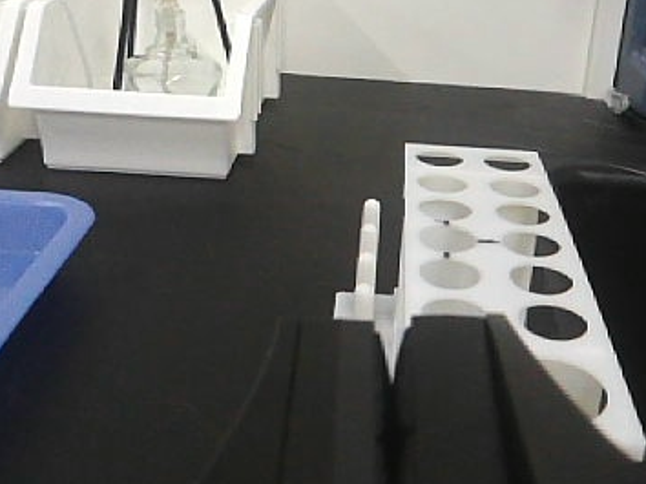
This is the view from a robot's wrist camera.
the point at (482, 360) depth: 4.2 in
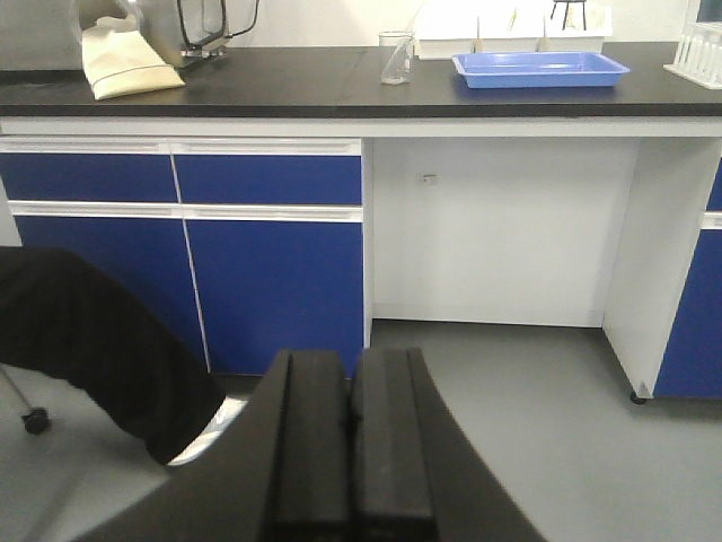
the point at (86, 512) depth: 43.9 in
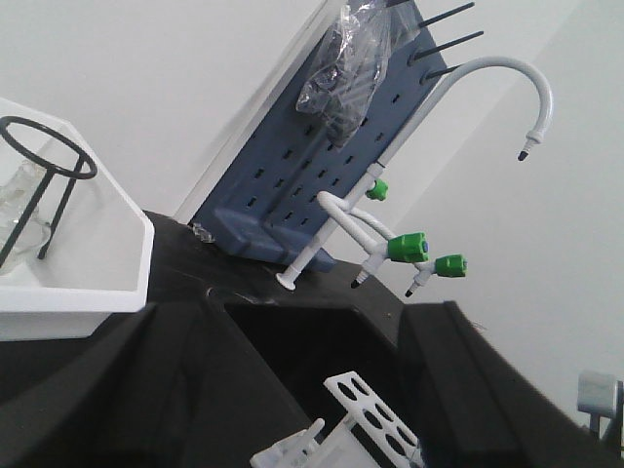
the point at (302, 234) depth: 42.4 in
